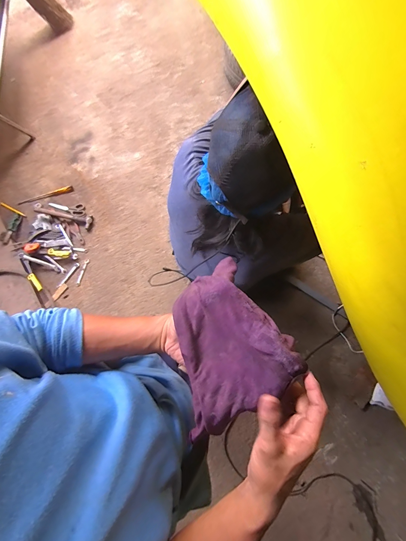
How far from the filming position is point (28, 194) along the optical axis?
1.631 metres

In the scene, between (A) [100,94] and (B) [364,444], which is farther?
(A) [100,94]

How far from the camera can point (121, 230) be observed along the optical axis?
1.508 meters

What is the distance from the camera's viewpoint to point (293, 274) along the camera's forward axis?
1392mm

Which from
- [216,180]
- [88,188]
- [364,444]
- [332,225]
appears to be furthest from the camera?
[88,188]

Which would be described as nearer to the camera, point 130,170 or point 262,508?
point 262,508

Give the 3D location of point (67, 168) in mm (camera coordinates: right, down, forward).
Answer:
(-811, -607, 1628)

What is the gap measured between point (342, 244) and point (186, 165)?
16.41 inches

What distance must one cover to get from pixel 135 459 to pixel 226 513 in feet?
0.396

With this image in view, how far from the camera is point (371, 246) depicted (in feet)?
1.024

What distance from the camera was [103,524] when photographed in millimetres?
205

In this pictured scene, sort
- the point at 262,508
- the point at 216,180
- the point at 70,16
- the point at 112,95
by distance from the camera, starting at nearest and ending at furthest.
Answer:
the point at 262,508 → the point at 216,180 → the point at 112,95 → the point at 70,16

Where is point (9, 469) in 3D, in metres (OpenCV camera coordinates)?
(-0.129, 0.133, 0.179)

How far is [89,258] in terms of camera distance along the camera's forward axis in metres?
1.471

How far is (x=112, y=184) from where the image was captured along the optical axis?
1591 millimetres

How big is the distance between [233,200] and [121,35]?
227.1 centimetres

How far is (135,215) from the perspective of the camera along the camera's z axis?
1.539 m

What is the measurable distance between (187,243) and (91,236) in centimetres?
98.9

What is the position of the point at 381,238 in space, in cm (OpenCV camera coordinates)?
(20.3, -3.6, 30.1)

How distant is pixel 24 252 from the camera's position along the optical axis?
1.438 meters

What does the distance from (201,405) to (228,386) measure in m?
0.038

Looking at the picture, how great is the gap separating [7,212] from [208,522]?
1798mm

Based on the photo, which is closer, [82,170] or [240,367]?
[240,367]
